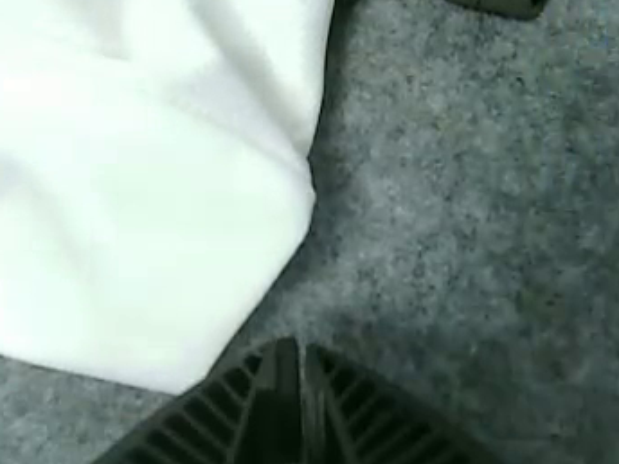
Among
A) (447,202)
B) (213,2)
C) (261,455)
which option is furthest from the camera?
(447,202)

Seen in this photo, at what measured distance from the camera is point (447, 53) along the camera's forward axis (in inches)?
6.83

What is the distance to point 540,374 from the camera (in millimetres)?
156

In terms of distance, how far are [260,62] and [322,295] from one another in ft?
0.15

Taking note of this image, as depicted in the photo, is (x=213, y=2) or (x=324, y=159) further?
(x=324, y=159)

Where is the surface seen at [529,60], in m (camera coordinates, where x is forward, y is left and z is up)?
(0.174, -0.048, 0.037)

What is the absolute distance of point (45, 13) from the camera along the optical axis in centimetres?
13.0

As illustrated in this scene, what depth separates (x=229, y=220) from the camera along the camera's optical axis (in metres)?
0.13

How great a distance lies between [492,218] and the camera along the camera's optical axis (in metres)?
0.16

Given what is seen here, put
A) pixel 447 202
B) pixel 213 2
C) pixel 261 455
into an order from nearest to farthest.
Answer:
pixel 261 455 → pixel 213 2 → pixel 447 202

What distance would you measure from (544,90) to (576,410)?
0.07 m

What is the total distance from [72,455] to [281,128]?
7.0 cm

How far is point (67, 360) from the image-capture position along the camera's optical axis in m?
0.14

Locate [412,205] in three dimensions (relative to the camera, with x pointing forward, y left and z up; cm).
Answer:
(16.4, -2.1, 0.5)

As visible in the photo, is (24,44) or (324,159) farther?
(324,159)

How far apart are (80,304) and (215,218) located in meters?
0.03

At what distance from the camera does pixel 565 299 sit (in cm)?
16.0

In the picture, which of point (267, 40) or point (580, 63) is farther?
point (580, 63)

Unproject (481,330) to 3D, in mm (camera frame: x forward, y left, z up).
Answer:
(158, -34, -19)

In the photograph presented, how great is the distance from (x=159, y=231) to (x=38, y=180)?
21 millimetres

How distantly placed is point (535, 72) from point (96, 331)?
0.10 m

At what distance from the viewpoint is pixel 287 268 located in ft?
0.53

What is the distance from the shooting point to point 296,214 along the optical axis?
12.9 centimetres
